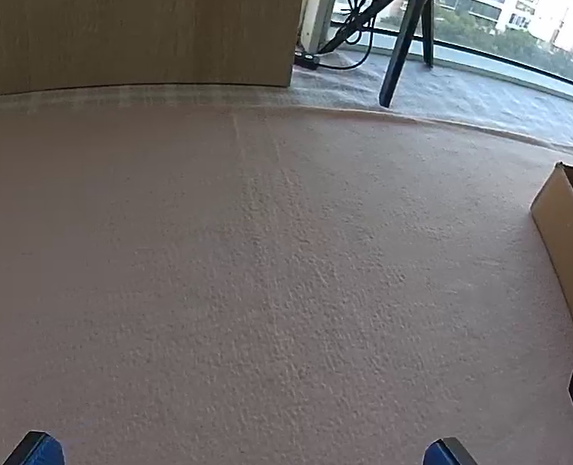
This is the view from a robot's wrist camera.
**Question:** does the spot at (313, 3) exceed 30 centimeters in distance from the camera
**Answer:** Yes.

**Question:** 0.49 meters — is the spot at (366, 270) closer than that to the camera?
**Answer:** Yes.

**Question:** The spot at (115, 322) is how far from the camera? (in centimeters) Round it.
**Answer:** 28 centimeters.

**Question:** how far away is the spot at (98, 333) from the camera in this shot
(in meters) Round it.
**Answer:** 0.27 meters.

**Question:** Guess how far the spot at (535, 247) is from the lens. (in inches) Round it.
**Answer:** 17 inches.

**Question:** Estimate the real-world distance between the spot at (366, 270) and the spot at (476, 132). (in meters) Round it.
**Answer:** 0.31 meters.

